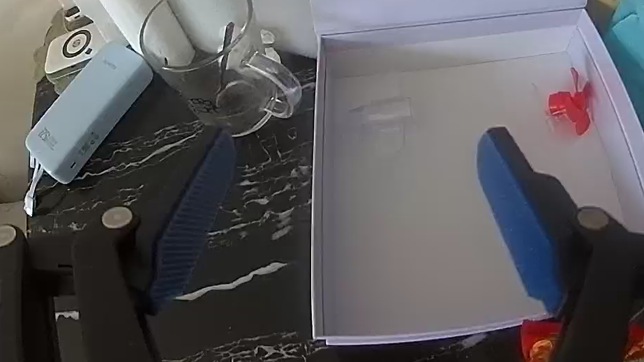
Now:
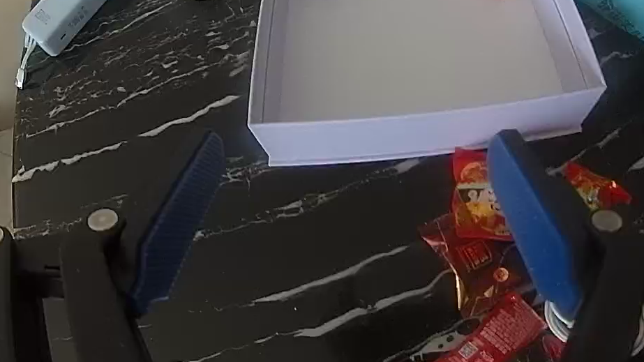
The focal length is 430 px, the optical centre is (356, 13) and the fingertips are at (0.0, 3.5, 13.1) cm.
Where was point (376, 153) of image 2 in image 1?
[440, 331]
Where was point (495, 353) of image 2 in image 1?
out of view
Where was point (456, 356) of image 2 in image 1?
out of view
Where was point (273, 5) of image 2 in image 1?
[323, 167]
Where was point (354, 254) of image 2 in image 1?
out of view
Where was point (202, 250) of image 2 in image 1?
out of view
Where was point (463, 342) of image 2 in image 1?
out of view
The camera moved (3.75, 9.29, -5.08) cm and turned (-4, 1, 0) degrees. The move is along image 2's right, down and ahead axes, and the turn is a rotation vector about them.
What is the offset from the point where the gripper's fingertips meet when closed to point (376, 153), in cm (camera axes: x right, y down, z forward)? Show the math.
Same point in image 1: (440, 331)
Lens distortion: too large to triangulate
Estimated depth ≈ 27.6 cm
Right of the camera ≈ 1.3 cm
Down from the camera ≈ 9.3 cm
Offset = (right, down, depth) − fingertips = (1.3, 9.3, 27.6) − (0.0, 3.5, 13.1) = (1.3, 5.8, 14.5) cm
Would the fingertips close on that exact spot? no
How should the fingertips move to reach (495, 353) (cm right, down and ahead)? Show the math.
Same point in image 1: out of view, so can't triangulate
Estimated depth ≈ 17.7 cm
Right of the camera ≈ 7.9 cm
Down from the camera ≈ 19.3 cm
Offset = (right, down, depth) − fingertips = (7.9, 19.3, 17.7) − (0.0, 3.5, 13.1) = (7.9, 15.8, 4.6) cm
Would the fingertips close on that exact spot? no
